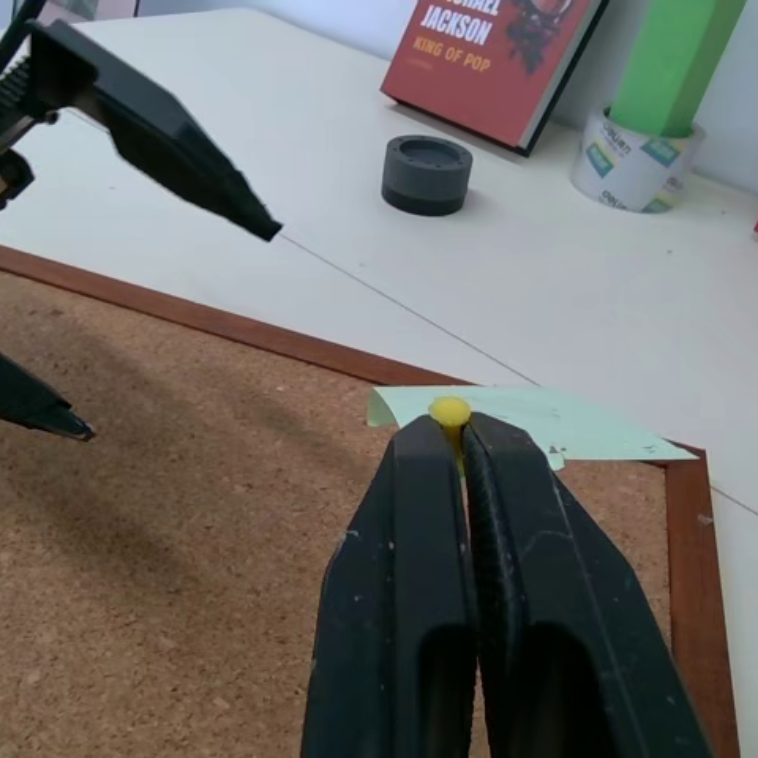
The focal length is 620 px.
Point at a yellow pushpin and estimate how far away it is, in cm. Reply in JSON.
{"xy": [450, 411], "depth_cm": 9.6}
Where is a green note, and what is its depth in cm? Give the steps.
Location: (682, 40)
Opposite edges: (637, 43), (711, 75)
Apparent size = √((711 − 637)² + (75 − 43)²) = 81 px
Physical size ≈ 6.0 cm
Depth = focal length × physical size ÷ apparent size = 620 × 6.0 ÷ 81 = 45.9 cm
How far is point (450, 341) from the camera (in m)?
0.333
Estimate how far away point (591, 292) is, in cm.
38.7
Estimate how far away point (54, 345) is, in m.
0.276
